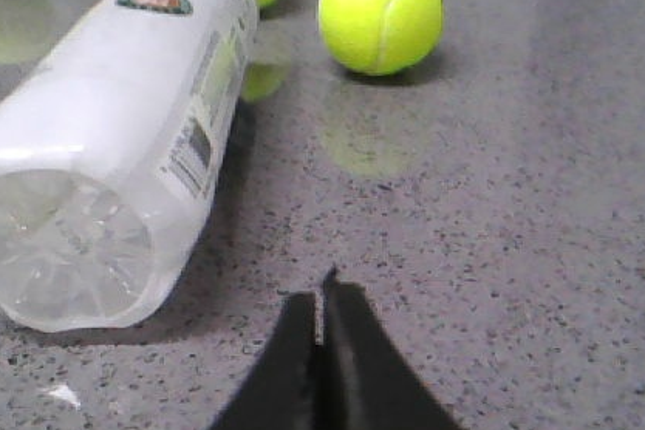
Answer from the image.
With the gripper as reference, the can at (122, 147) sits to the left.
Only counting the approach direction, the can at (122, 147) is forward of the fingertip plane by 9.8 centimeters.
